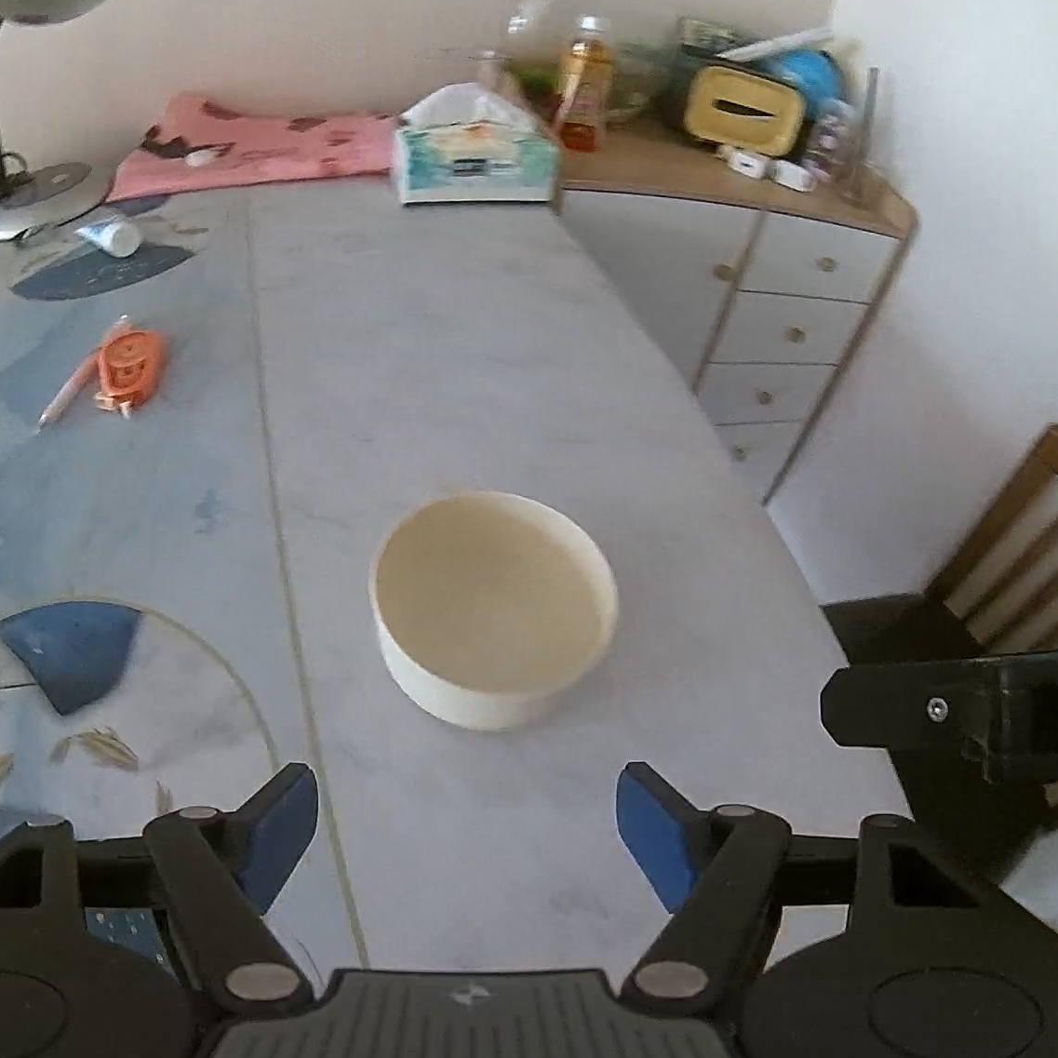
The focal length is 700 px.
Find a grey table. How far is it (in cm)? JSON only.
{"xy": [437, 361], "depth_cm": 48.6}
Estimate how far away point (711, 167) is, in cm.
77.2
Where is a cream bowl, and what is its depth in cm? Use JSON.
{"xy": [495, 618], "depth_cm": 36.3}
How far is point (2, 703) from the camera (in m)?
0.309
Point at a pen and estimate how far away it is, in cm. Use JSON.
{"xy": [68, 390], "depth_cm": 42.9}
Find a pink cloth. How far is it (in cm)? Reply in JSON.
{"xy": [261, 144], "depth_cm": 70.5}
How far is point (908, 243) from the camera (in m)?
0.810
